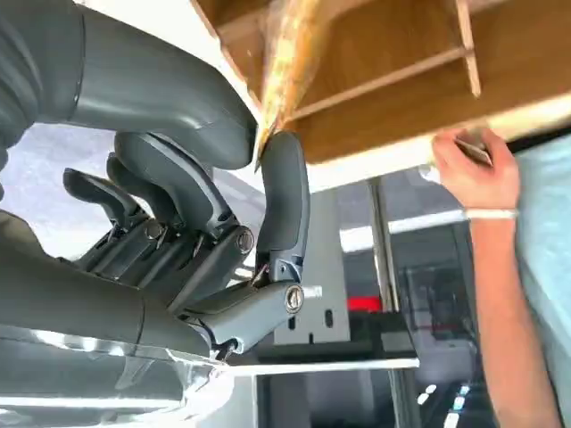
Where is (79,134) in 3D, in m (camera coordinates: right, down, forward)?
(-0.966, -0.375, 1.759)

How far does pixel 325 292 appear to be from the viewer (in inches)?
42.31

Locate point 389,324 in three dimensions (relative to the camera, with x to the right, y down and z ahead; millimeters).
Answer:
(303, 323, 1142)

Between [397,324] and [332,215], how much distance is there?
0.370m

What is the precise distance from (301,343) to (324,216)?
373mm

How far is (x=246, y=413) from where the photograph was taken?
11.551 ft

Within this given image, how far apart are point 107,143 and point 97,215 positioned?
1.084 metres

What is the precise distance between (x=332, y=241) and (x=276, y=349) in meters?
0.340

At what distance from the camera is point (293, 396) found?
171.87 inches

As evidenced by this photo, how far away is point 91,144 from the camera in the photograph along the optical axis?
6.080ft

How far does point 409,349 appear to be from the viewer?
3.249 ft

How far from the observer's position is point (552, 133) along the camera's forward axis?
497mm

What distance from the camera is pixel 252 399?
366.4 cm

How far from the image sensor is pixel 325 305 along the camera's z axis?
106.1 centimetres

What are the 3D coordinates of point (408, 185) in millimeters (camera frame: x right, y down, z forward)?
(840, -199, 2700)

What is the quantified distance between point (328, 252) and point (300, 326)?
0.223 metres

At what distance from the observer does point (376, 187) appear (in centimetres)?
152.6
